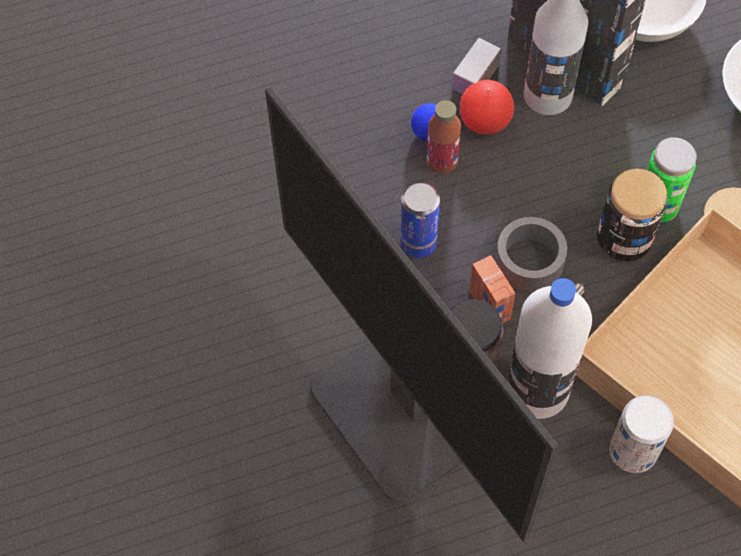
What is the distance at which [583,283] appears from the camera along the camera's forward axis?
1.979 m

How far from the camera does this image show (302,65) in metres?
2.159

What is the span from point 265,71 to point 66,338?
1.750 ft

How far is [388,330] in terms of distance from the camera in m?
1.679

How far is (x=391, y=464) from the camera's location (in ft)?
6.056

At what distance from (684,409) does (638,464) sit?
0.410 ft

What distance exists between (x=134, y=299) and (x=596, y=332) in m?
0.661

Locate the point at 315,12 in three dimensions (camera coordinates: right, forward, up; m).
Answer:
(-0.089, 2.206, 0.429)

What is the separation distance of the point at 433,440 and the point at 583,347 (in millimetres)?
269

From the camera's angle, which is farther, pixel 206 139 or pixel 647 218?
pixel 206 139

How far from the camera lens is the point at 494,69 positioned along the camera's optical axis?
7.015 feet

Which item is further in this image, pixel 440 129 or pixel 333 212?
pixel 440 129

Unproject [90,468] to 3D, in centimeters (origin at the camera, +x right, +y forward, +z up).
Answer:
(-38.2, 185.9, -25.9)

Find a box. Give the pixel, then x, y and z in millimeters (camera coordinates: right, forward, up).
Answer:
(492, 287), at (168, 1881, -13)

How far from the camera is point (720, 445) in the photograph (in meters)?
1.861

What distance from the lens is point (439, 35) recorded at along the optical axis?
2.183 m

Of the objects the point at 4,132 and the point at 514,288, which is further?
the point at 4,132

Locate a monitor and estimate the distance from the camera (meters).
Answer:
(408,347), 1.639 meters

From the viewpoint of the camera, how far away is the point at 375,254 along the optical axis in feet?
5.077
